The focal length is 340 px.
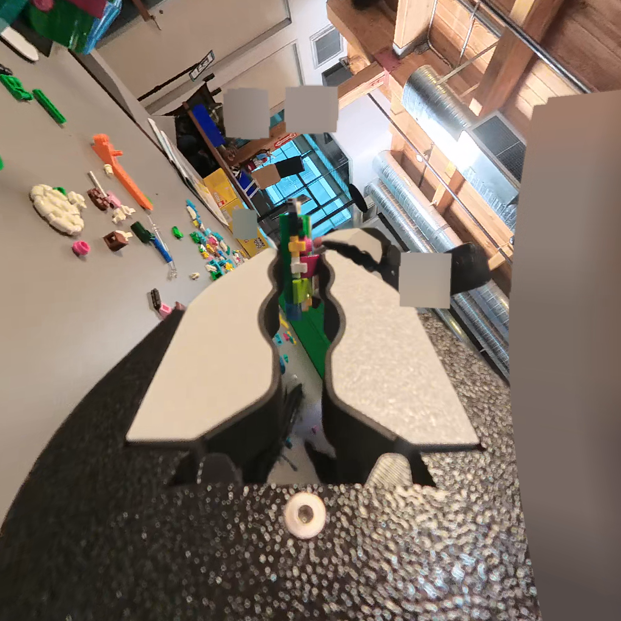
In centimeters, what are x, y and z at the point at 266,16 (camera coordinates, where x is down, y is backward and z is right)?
(-358.6, -379.4, -52.3)

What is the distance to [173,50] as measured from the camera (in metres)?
3.593

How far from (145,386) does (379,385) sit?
0.050 meters

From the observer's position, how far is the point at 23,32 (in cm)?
11.5

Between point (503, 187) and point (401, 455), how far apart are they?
128.53 inches

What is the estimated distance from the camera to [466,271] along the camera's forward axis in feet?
1.096

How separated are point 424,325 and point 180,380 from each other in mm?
62

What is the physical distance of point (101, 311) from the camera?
0.164m

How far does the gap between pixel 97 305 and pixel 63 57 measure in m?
0.344

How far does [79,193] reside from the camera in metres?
0.192

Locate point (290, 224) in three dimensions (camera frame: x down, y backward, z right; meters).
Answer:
(-0.032, -0.123, -0.007)

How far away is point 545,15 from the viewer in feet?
7.663

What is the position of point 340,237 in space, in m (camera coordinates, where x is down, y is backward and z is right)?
(-0.066, -0.297, 0.027)

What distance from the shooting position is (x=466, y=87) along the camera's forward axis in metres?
3.559

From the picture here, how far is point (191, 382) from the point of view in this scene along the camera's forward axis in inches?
2.96

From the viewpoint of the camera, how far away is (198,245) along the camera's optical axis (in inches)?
16.76

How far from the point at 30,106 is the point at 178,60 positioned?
471.7 cm
